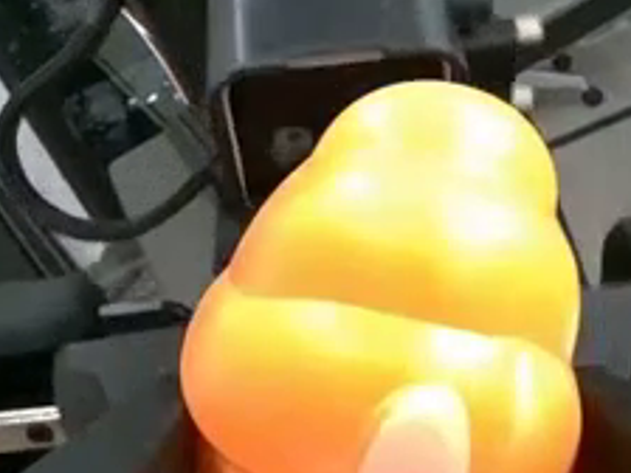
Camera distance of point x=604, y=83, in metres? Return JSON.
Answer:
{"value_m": 3.05}
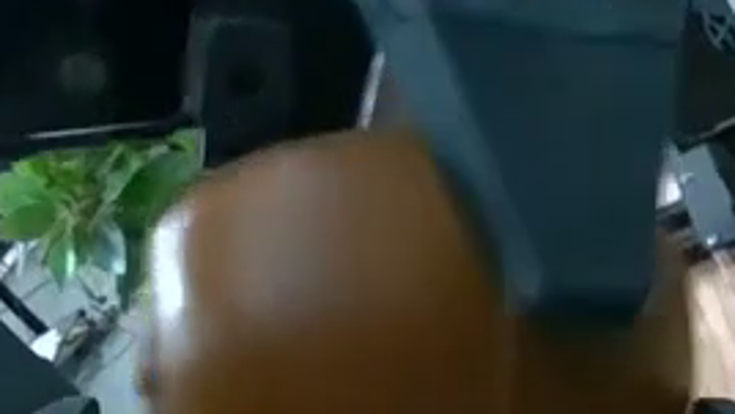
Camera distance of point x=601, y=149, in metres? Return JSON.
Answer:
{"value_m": 0.08}
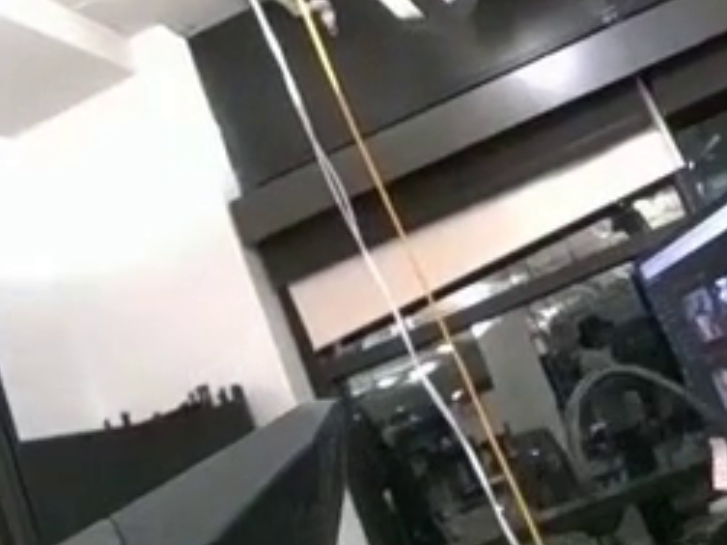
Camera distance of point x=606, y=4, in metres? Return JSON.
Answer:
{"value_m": 3.43}
